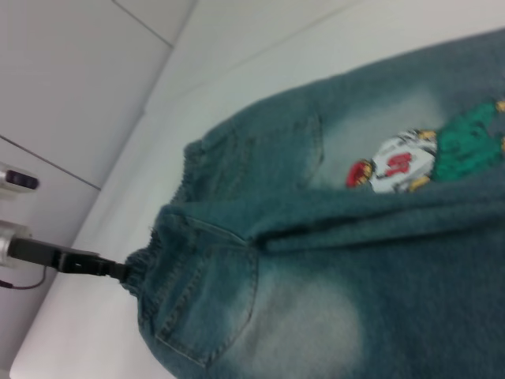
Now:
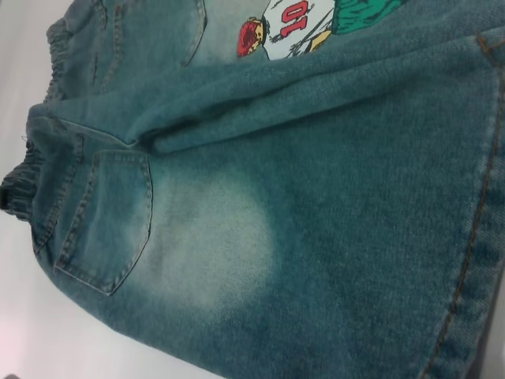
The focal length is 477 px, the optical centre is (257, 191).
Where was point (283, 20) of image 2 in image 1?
[388, 164]
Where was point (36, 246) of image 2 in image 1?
[142, 318]
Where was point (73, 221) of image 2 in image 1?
[179, 300]
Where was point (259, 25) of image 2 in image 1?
[368, 166]
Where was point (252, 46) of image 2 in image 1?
[360, 180]
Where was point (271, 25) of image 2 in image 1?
[378, 167]
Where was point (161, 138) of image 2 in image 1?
[273, 240]
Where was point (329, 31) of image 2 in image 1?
[428, 178]
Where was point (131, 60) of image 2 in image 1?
[253, 178]
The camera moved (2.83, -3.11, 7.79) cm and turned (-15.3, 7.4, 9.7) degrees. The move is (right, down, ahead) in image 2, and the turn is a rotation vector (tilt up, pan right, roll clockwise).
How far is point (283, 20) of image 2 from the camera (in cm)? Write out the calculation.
Match in image 1: (388, 164)
Lens distortion: small
Corrected for the turn = (388, 164) rotated by (15.3, -7.4, -9.7) degrees = (312, 16)
Disparity in x = 312 − 283 = 29 px
Pixels from centre = 312 − 257 = 55 px
Depth = (focal length × move right − pixels from centre × move ahead) ÷ disparity = (477 × 2.83 − 55 × 7.79) ÷ 29 = (1349.91 − 428.45) ÷ 29 = 921.46 ÷ 29 = 31.8 cm
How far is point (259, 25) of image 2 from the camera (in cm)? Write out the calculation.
Match in image 1: (368, 166)
Lens distortion: small
Corrected for the turn = (368, 166) rotated by (15.3, -7.4, -9.7) degrees = (292, 21)
Disparity in x = 292 − 259 = 33 px
Pixels from centre = 292 − 257 = 35 px
Depth = (focal length × move right − pixels from centre × move ahead) ÷ disparity = (477 × 2.83 − 35 × 7.79) ÷ 33 = (1349.91 − 272.65) ÷ 33 = 1077.26 ÷ 33 = 32.6 cm
